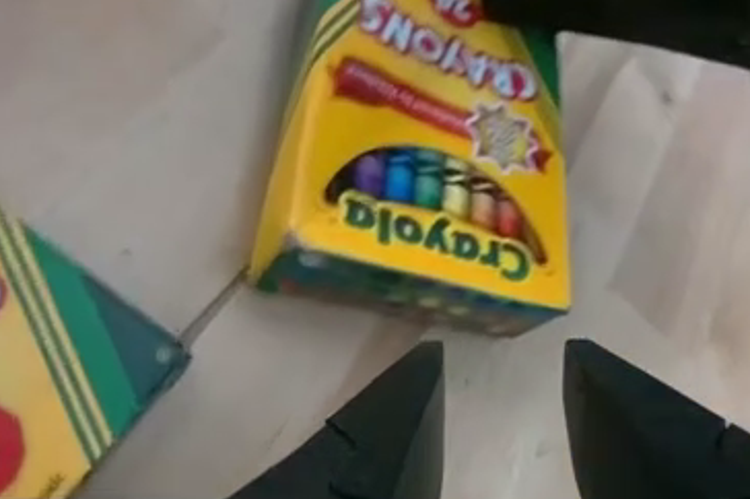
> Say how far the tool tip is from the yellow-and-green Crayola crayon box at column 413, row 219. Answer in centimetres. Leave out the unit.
5.0
